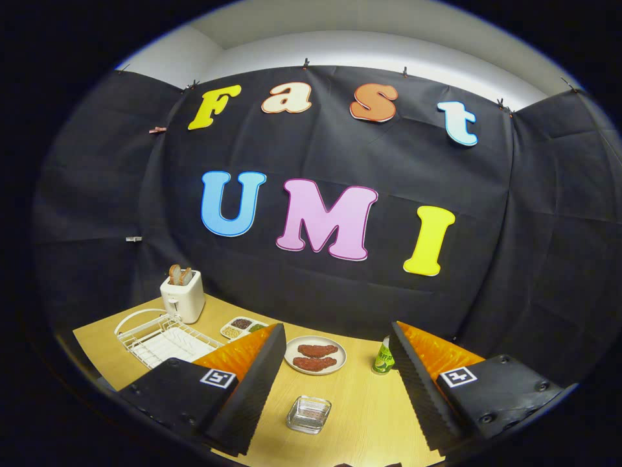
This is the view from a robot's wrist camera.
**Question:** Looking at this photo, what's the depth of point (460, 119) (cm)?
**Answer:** 62.1

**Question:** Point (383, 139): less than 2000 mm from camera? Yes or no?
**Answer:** Yes.

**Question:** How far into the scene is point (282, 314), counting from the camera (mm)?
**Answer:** 871

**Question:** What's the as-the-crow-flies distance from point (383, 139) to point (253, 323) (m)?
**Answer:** 0.944

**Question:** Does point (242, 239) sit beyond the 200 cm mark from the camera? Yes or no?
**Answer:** No.

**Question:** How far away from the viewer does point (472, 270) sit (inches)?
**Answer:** 27.2

